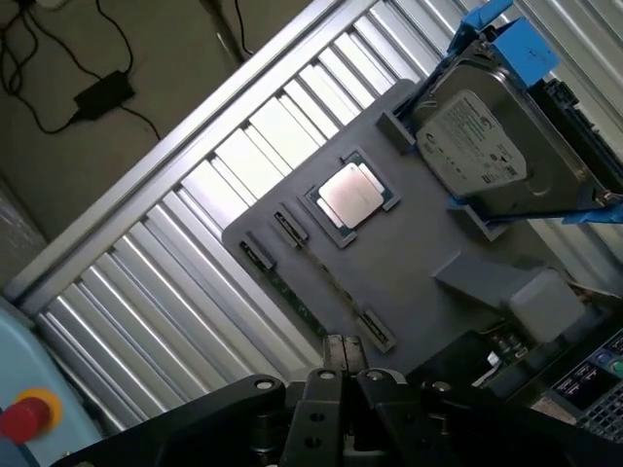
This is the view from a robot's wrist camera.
the red button at pixel <22, 419>-the point at <513, 193> closer to camera: the point at <513, 193>
the grey holder at pixel <409, 264> z distance from camera: 12.7 inches
farther item, the point at <138, 87> vs the ram at pixel <305, 312>: the point at <138, 87>
the ram at pixel <305, 312>–the grey holder at pixel <409, 264> distance: 3.8 inches
the point at <293, 196> vs the point at <130, 83> closest: the point at <293, 196>
sensor-to-point at <562, 88> distance: 6.7 inches
camera range to the point at <480, 191>: 10.5 inches
